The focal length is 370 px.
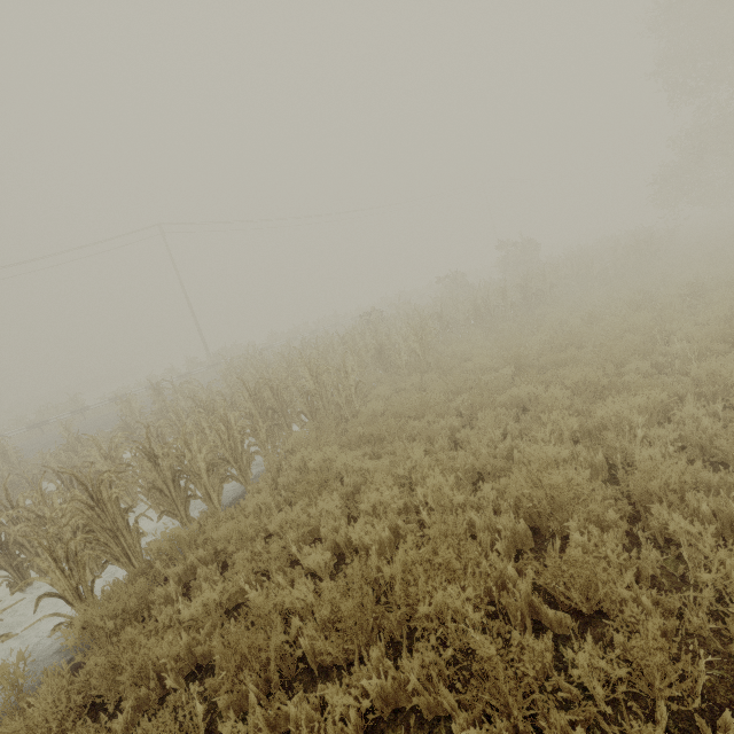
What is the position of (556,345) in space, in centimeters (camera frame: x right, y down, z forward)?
(496, -55, 959)

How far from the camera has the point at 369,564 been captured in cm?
412

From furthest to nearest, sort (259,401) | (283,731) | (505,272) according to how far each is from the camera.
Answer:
(505,272), (259,401), (283,731)

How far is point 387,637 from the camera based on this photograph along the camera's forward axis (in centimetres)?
343

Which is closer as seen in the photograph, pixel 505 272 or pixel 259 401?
pixel 259 401

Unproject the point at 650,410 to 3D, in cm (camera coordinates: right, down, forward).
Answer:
(403, 61, 521)

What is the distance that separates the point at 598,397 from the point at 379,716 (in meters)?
5.81

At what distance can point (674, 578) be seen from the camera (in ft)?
10.7

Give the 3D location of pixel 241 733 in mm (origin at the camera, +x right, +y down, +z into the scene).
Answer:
(-958, 2796, 2801)

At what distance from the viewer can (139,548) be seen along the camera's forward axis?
18.0 feet

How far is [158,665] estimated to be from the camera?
354 cm

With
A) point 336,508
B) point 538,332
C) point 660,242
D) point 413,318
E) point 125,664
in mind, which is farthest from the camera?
point 660,242

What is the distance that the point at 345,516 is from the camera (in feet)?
17.6

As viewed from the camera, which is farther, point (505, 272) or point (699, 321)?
point (505, 272)

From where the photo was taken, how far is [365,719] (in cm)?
287

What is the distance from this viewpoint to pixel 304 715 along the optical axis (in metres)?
2.82

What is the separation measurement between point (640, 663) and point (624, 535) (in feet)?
5.10

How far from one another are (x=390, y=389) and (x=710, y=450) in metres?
6.61

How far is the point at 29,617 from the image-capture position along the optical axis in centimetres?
575

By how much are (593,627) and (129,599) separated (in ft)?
16.4

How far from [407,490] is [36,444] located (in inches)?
816

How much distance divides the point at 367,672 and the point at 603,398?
18.7 ft

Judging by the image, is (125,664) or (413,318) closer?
(125,664)
